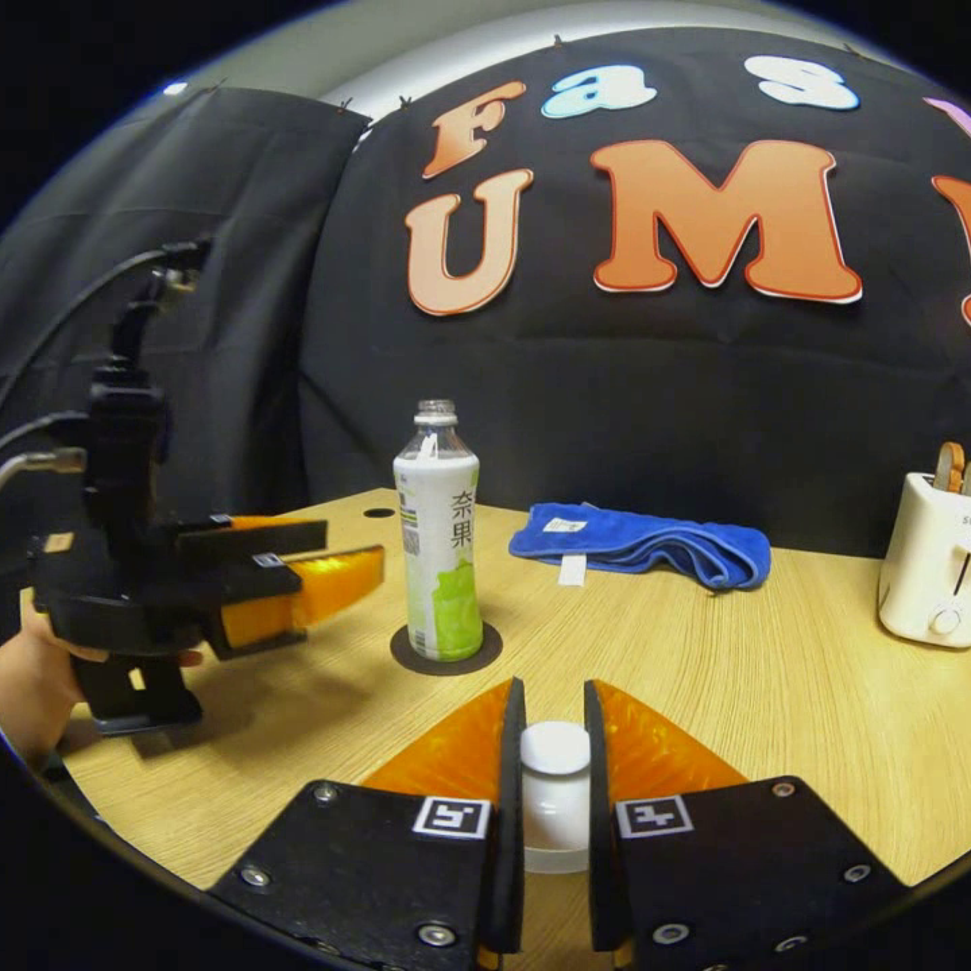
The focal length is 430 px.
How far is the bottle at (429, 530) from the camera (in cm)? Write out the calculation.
Physical span ≈ 4.8 cm
Opposite edges: (402, 531), (472, 530)
Span in pixels = √((472 - 402)² + (531 - 530)²) = 70 px
Depth = focal length × physical span / span in pixels = 430 × 4.8 / 70 = 29.5 cm
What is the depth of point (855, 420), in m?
0.404
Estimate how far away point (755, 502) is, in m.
0.507
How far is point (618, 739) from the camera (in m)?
0.104
